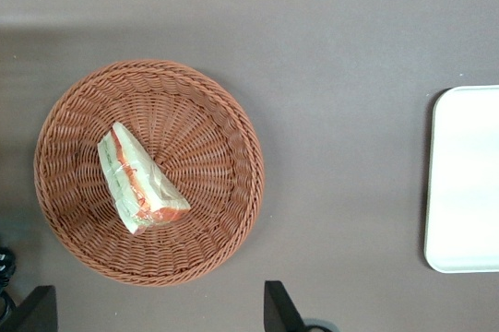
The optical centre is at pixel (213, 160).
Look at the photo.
**Could you estimate the x, y, z coordinates of the sandwich relative to the camera? I'd like them in centimeters, and the axes are x right, y down, z forward.**
(-8.4, 2.2, 40.3)

